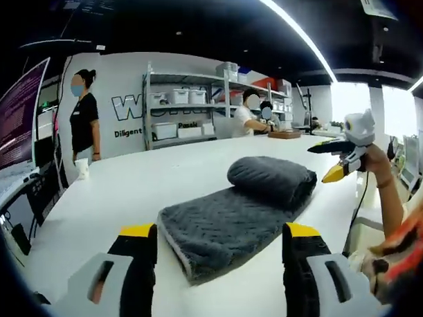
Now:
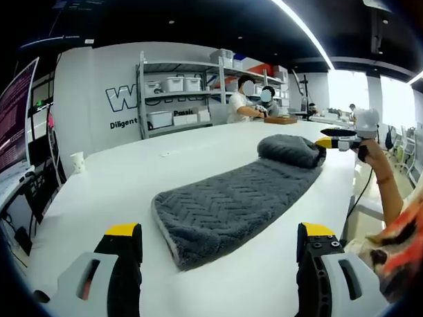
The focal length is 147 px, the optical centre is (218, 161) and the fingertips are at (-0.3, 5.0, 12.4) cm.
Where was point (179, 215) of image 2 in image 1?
[187, 229]
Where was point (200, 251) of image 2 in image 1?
[213, 265]
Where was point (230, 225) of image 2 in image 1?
[239, 240]
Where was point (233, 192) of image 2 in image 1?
[240, 206]
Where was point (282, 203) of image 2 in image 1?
[286, 217]
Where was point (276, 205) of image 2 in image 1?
[282, 218]
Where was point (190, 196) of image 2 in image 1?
[197, 211]
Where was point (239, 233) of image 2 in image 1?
[248, 247]
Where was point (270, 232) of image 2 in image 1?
[276, 245]
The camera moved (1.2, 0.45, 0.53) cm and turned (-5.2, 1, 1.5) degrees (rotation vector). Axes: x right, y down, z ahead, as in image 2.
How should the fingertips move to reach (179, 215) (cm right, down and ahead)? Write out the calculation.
Match in image 1: (187, 229)
Lens distortion: small
Without the rotation = (187, 229) rotated by (5.2, -1, -1.5) degrees = (187, 214)
Shift in x = 187 - 179 = 8 px, too small to triangulate
Depth ≈ 20.1 cm
Right of the camera ≈ -5.8 cm
Down from the camera ≈ 8.0 cm
Offset = (right, down, depth) - fingertips = (-5.8, 8.0, 20.1) - (-0.3, 5.0, 12.4) = (-5.5, 3.0, 7.7) cm
Between the fingers? no
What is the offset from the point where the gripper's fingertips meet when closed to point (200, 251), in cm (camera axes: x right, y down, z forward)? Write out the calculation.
Match in image 1: (213, 265)
Lens distortion: too large to triangulate
Depth ≈ 13.8 cm
Right of the camera ≈ -2.0 cm
Down from the camera ≈ 9.9 cm
Offset = (right, down, depth) - fingertips = (-2.0, 9.9, 13.8) - (-0.3, 5.0, 12.4) = (-1.7, 4.9, 1.4) cm
Between the fingers? no
